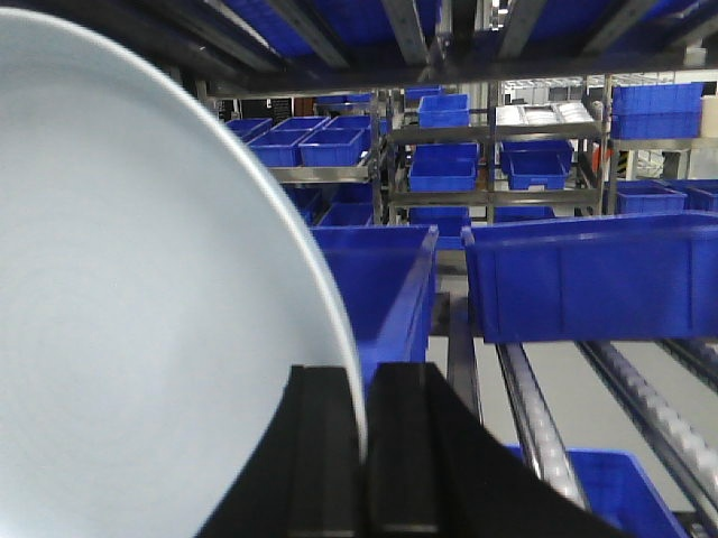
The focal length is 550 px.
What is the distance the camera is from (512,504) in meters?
0.07

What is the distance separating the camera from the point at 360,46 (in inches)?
39.38

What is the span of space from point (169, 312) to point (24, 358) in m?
0.05

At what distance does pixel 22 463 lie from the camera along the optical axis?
0.545 feet

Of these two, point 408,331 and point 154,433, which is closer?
point 154,433

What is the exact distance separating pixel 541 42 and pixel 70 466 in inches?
40.43

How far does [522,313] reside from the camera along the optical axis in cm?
88.4

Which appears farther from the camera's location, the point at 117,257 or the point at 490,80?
the point at 490,80

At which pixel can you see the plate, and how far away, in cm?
(136, 315), 15.1 cm

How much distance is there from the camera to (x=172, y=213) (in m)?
0.14

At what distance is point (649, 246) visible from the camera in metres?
0.82

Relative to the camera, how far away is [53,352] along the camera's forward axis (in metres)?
0.16

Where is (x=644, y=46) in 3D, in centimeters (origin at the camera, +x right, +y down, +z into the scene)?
(50.3, -36.0, 97.9)

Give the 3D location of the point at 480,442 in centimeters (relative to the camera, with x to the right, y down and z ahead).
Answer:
(2.0, 3.1, 8.9)

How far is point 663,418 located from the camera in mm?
614

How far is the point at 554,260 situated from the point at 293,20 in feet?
1.70

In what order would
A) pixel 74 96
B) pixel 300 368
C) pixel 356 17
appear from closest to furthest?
1. pixel 300 368
2. pixel 74 96
3. pixel 356 17

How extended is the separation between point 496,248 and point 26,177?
0.78 metres
